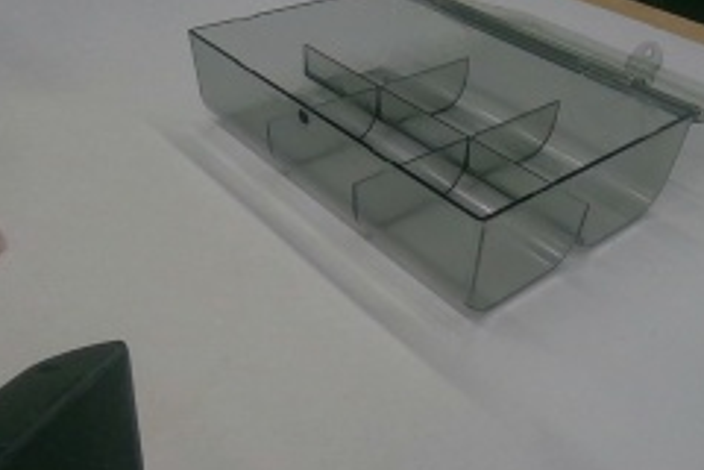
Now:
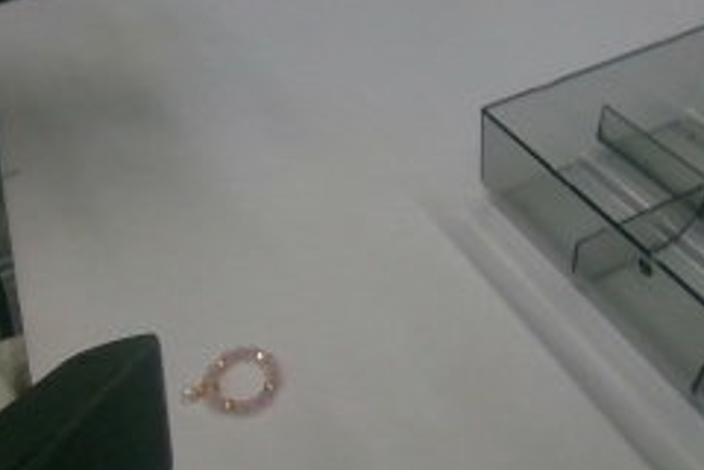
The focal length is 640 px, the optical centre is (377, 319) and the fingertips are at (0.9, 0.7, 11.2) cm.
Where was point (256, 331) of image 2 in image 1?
out of view
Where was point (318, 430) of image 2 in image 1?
[36, 275]
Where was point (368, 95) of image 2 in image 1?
[113, 55]
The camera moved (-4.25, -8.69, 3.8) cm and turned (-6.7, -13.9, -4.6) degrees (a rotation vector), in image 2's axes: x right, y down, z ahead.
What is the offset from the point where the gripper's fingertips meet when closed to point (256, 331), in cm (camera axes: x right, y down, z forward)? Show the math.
Match in image 1: out of view, so can't triangulate
Estimated depth ≈ 23.7 cm
Right of the camera = (x - centre x) × depth / focal length = (256 - 377) × 23.7 / 640 = -4.5 cm
Down from the camera = (y - centre y) × depth / focal length = (331 - 319) × 23.7 / 640 = 0.4 cm
Offset = (right, down, depth) - fingertips = (-4.5, 0.4, 23.7) - (0.9, 0.7, 11.2) = (-5.4, -0.3, 12.5) cm
Between the fingers? no
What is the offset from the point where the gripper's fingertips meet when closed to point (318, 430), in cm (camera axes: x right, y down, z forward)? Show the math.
Match in image 1: (36, 275)
Lens distortion: small
With the camera's turn undone = (36, 275) rotated by (6.7, 13.9, 4.6) degrees = (219, 187)
Disparity in y = 187 - 430 = -243 px
Pixels from centre = 187 - 319 = -132 px
Depth = (focal length × move down - pixels from centre × move ahead) / disparity = (640 × (-8.69) - (-132) × 3.8) / (-243) = (-5561.6 - (-501.6)) / (-243) = -5060 / (-243) = 20.8 cm
Right of the camera = (x - centre x) × depth / focal length = (318 - 377) × 20.8 / 640 = -1.9 cm
Down from the camera = (y - centre y) × depth / focal length = (430 - 319) × 20.8 / 640 = 3.6 cm
Offset = (right, down, depth) - fingertips = (-1.9, 3.6, 20.8) - (0.9, 0.7, 11.2) = (-2.8, 2.9, 9.6) cm
Between the fingers? no
